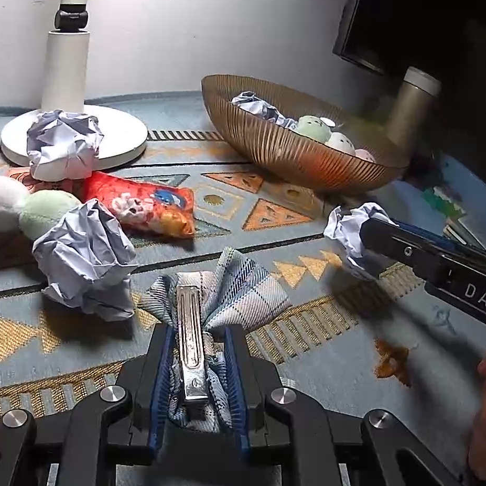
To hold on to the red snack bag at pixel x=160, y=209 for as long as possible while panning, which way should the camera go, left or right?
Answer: left
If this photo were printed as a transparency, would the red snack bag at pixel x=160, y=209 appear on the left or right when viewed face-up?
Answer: left
